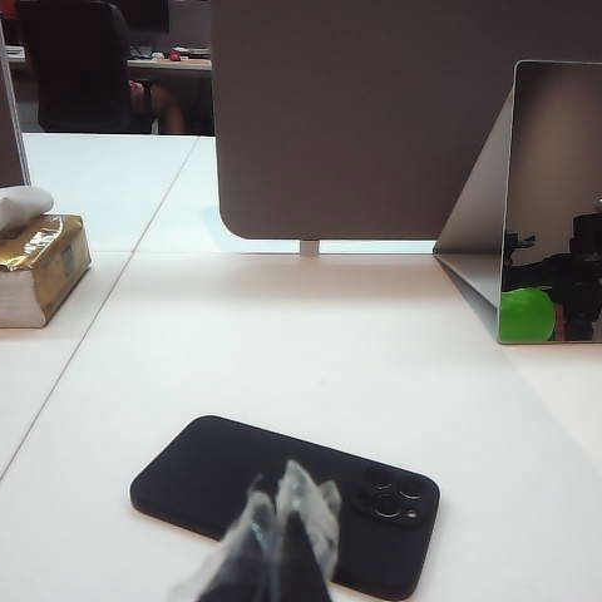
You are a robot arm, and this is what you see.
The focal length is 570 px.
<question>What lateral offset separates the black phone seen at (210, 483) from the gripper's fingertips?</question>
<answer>The TCP must translate sideways to align with the black phone seen at (210, 483), by 6.0 cm left.</answer>
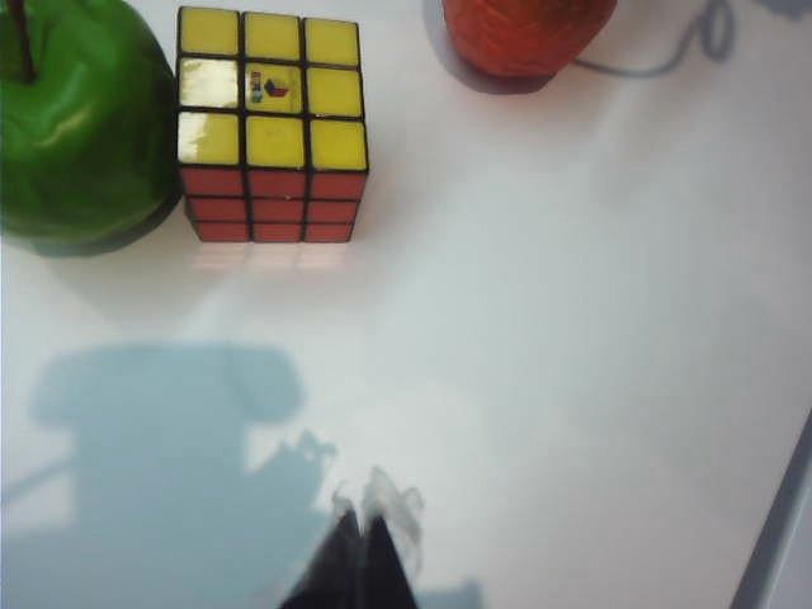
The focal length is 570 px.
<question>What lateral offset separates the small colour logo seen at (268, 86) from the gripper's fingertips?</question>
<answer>The TCP must translate sideways to align with the small colour logo seen at (268, 86), by 3.8 cm left.</answer>
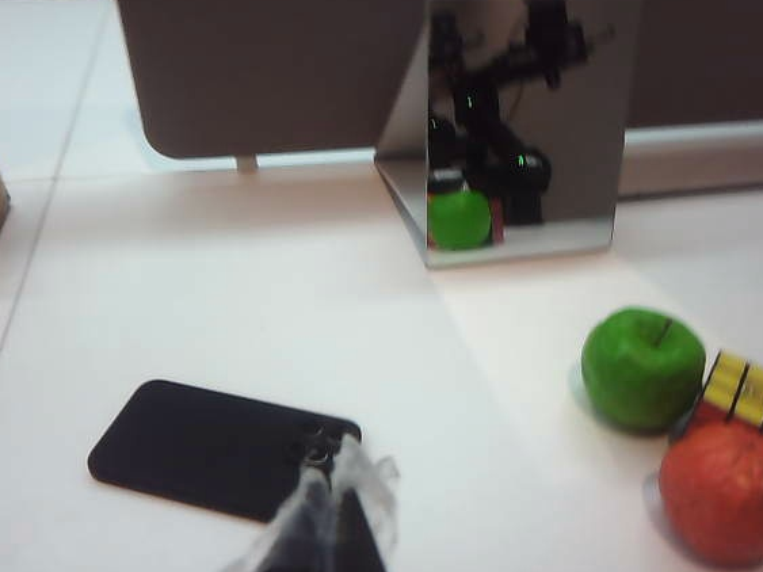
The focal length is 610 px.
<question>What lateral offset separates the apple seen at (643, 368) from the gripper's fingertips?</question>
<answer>The TCP must translate sideways to align with the apple seen at (643, 368), by 17.2 cm right.</answer>
